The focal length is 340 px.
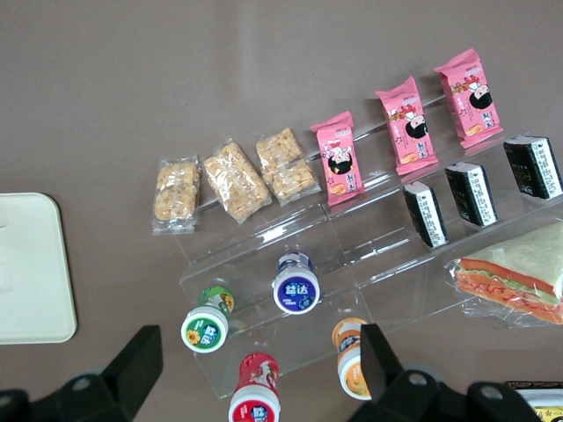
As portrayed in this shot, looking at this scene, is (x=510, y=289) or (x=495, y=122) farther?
(x=495, y=122)

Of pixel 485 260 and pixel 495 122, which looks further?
pixel 495 122

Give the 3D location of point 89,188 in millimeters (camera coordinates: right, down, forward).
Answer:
(-320, -38, 549)

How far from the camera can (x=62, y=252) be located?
564 millimetres

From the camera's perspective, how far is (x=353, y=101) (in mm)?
519

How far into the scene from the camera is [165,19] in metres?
0.502

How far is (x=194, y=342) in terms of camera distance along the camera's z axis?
0.409m

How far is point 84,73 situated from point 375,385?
0.593 metres

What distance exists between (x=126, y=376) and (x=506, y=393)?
0.363 feet

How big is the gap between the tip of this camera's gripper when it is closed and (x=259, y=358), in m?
0.300

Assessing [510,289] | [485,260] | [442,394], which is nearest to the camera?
[442,394]

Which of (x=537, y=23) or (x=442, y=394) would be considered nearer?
(x=442, y=394)

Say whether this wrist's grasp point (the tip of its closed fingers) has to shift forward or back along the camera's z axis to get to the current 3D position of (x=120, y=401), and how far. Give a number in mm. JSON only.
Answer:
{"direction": "back", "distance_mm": 51}

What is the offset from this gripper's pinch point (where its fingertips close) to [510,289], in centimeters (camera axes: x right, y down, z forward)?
(24.6, 2.9, 19.7)

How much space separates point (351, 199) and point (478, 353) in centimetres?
38.0

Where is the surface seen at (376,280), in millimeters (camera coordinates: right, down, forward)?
(150, 115, 561)

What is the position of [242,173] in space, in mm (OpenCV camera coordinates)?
(-64, -56, 501)

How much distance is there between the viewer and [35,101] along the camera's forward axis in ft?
1.723

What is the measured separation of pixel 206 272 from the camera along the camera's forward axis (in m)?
0.491

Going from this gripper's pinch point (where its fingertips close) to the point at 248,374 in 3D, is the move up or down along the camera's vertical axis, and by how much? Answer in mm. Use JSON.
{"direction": "down", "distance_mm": 140}

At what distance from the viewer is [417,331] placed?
1.927 feet

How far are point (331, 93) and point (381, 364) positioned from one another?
0.472 metres

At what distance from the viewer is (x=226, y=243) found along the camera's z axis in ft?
1.836

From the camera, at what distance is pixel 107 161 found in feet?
1.775

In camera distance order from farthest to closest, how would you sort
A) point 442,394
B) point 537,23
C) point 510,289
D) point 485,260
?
point 537,23 → point 485,260 → point 510,289 → point 442,394

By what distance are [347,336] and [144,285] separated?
0.365 m

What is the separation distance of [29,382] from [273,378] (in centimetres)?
51.3
